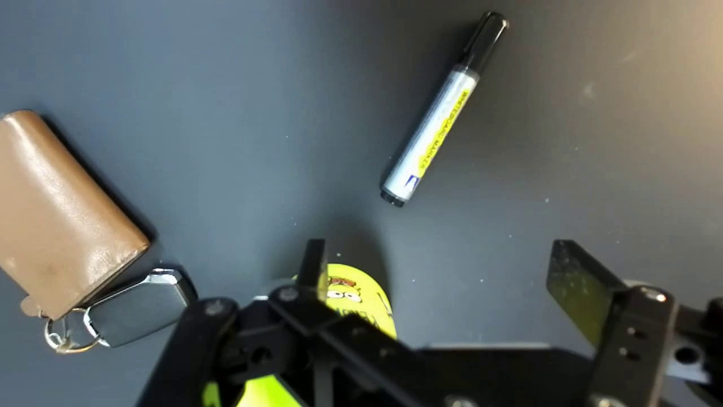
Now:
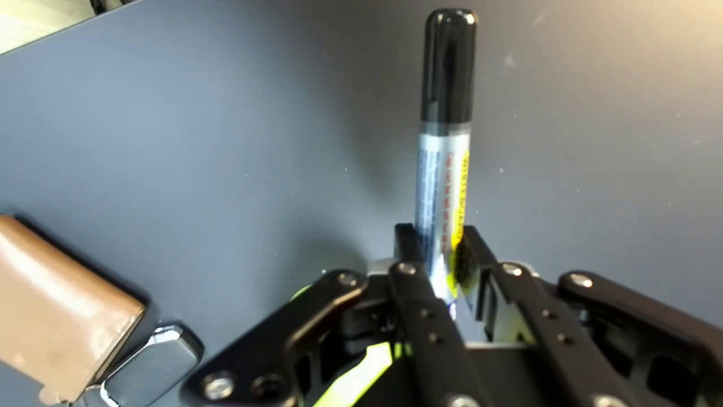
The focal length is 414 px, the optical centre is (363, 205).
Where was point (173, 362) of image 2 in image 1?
[163, 306]
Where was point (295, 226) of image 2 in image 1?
[321, 201]
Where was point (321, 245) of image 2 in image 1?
[342, 227]
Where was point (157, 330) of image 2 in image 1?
[156, 270]
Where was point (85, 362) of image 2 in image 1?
[77, 284]
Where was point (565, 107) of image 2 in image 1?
[629, 152]
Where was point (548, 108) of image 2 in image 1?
[612, 150]
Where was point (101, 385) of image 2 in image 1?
[86, 310]
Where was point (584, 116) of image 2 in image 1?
[646, 167]
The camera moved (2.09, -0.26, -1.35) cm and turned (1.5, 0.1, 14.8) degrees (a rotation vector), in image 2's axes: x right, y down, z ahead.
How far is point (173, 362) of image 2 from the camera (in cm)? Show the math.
Match in image 1: (163, 306)
Lens distortion: small
Without the rotation = (163, 306) rotated by (-1.5, -0.1, -14.8) degrees = (195, 366)
Shift in x = 195 - 173 = 22 px
Pixels from centre = 195 - 363 = -168 px
Depth = (focal length * move right - pixels from centre * move ahead) / shift = (414 * 2.09 - (-168) * (-1.35)) / 22 = (865.26 - 226.8) / 22 = 638.46 / 22 = 29.0 cm
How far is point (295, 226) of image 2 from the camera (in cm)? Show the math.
Match in image 1: (321, 201)
Lens distortion: small
Without the rotation = (321, 201) rotated by (-1.5, -0.1, -14.8) degrees = (322, 223)
Shift in x = 322 - 295 = 27 px
Pixels from centre = 322 - 363 = -41 px
Depth = (focal length * move right - pixels from centre * move ahead) / shift = (414 * 2.09 - (-41) * (-1.35)) / 27 = (865.26 - 55.35) / 27 = 809.91 / 27 = 30.0 cm
